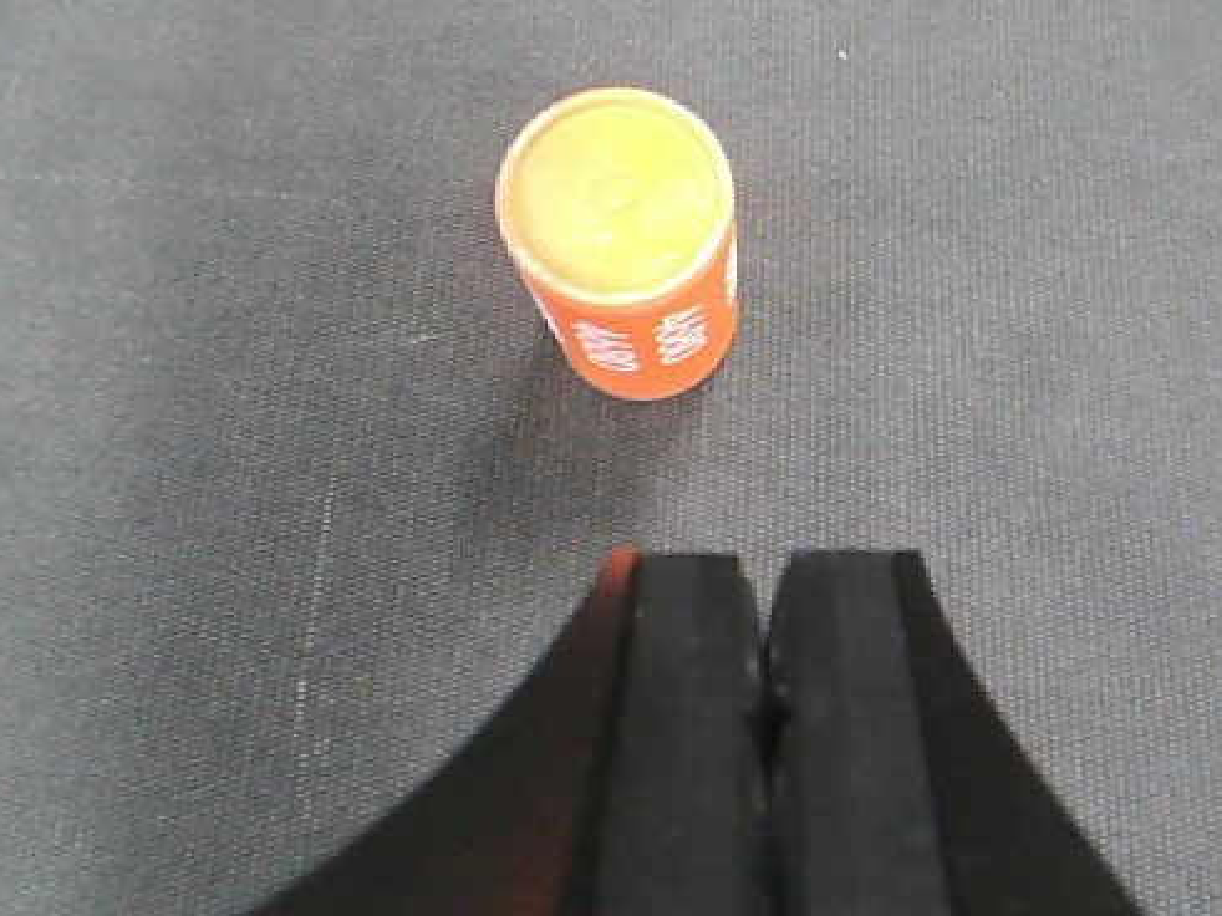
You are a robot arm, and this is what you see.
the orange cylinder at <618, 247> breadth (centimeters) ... 4.4
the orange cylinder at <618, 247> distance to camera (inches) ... 9.1
